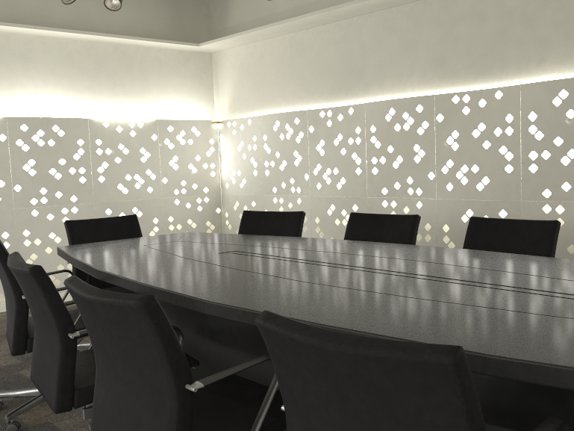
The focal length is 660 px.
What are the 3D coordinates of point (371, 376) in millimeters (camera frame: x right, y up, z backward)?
(131, -250, -1018)

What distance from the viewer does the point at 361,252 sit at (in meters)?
2.61

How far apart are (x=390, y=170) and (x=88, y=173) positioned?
7.70 feet

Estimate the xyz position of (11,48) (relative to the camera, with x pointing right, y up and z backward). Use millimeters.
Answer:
(-1999, 1214, -4930)

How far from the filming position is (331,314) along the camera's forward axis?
1.58 meters

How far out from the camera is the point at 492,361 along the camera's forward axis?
1.20m

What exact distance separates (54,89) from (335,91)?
84.2 inches

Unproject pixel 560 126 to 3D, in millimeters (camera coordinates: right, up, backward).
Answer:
(1467, 476, -3490)

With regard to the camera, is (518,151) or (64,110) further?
(64,110)

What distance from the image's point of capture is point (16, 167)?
15.9 feet

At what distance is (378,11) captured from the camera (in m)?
4.50

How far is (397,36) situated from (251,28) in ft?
5.29

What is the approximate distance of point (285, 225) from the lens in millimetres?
3629

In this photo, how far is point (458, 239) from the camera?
13.3ft

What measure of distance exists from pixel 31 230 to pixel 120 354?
3695 mm

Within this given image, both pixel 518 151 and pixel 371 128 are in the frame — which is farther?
pixel 371 128

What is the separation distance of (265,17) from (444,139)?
2094mm

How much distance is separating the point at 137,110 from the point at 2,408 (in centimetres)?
317

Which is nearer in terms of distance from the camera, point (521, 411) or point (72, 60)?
point (521, 411)

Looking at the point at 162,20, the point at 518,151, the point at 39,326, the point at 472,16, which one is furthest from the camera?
the point at 162,20

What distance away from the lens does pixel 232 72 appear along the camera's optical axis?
19.1 feet

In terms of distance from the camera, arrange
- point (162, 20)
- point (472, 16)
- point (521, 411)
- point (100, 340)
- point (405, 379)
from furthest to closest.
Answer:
1. point (162, 20)
2. point (472, 16)
3. point (100, 340)
4. point (521, 411)
5. point (405, 379)

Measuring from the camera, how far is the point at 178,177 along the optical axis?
571 centimetres
